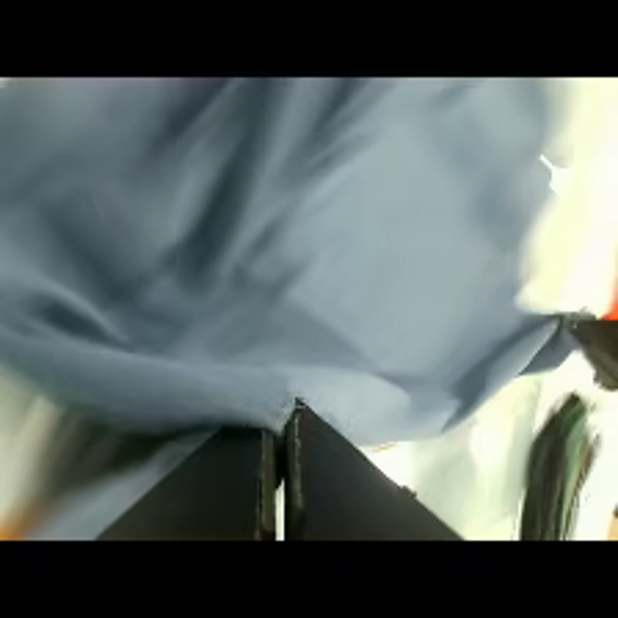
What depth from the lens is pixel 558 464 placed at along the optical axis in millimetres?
944

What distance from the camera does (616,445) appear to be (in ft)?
3.871

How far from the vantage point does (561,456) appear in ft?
3.111

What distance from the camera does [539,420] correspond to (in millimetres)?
886
